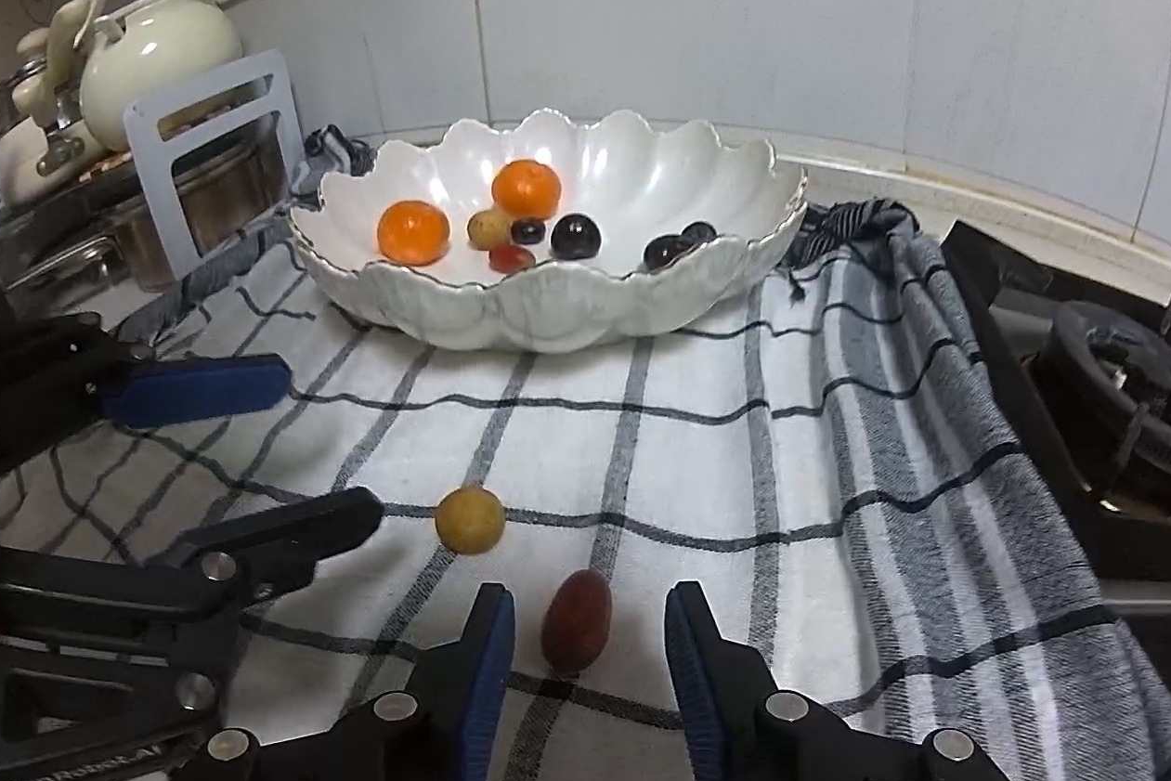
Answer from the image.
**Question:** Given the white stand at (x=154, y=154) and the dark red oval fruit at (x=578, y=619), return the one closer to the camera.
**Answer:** The dark red oval fruit.

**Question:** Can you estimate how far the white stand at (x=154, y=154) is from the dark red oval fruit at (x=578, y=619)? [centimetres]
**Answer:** 40.9 cm.

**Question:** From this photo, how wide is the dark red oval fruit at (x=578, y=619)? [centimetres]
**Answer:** 1.9 cm.

